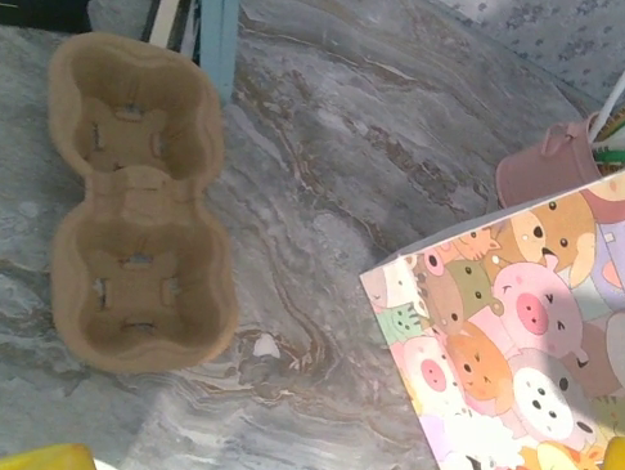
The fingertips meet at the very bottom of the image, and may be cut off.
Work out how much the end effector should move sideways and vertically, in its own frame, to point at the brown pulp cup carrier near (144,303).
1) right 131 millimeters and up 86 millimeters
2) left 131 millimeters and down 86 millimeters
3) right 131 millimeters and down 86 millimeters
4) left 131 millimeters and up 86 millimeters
2) left 131 millimeters and down 86 millimeters
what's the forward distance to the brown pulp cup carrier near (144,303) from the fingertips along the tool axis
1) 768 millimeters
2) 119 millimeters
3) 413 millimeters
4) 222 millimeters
4) 222 millimeters
